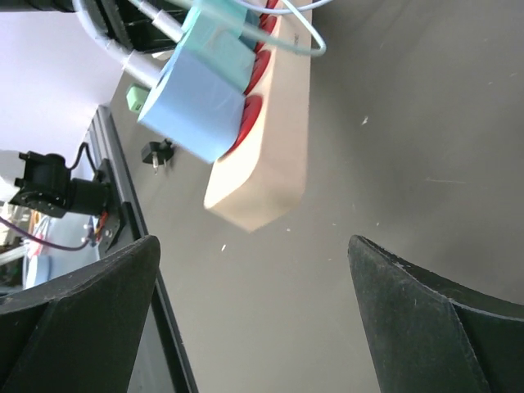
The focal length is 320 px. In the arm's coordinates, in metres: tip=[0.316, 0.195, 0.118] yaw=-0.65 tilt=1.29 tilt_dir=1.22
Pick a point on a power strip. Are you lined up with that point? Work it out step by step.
Power strip: pixel (257, 182)
Spot straight below the gripper: (363, 260)
Error right in the image ≈ 0.014 m, after correcting for the viewing angle (in raw pixels, the point is left of the landing spot)
Error up in the image ≈ 0.023 m
Image right, in the arm's axes = (cos(yaw), sin(yaw)) = (cos(-0.65), sin(-0.65)) = (0.796, -0.605)
Image up, in the arm's axes = (-sin(yaw), cos(yaw)) = (0.605, 0.796)
Move = error right × image right + error up × image up = 0.014 × (0.796, -0.605) + 0.023 × (0.605, 0.796) = (0.025, 0.010) m
Goal = tip + move = (0.316, 0.195) + (0.025, 0.010) = (0.341, 0.205) m
Length of the move = √(0.025² + 0.010²) = 0.027 m
Lined up (within 0.02 m)? 0.027 ≥ 0.02, so no
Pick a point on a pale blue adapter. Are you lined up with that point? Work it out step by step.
Pale blue adapter: pixel (193, 106)
Spot straight below the gripper: (363, 260)
Error right in the image ≈ -0.008 m
Error up in the image ≈ 0.060 m
Image right, in the arm's axes = (cos(yaw), sin(yaw)) = (cos(-0.65), sin(-0.65)) = (0.796, -0.605)
Image up, in the arm's axes = (-sin(yaw), cos(yaw)) = (0.605, 0.796)
Move = error right × image right + error up × image up = -0.008 × (0.796, -0.605) + 0.060 × (0.605, 0.796) = (0.030, 0.053) m
Goal = tip + move = (0.316, 0.195) + (0.030, 0.053) = (0.346, 0.248) m
Length of the move = √(0.030² + 0.053²) = 0.061 m
Lined up (within 0.02 m)? 0.061 ≥ 0.02, so no
